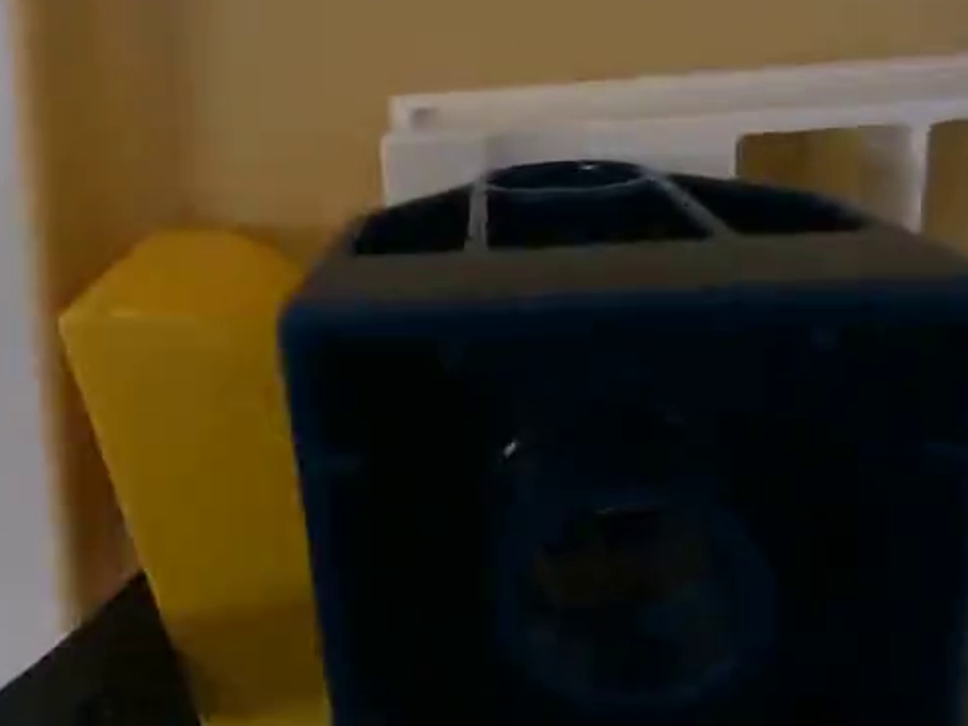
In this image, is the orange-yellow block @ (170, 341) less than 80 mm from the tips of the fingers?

yes

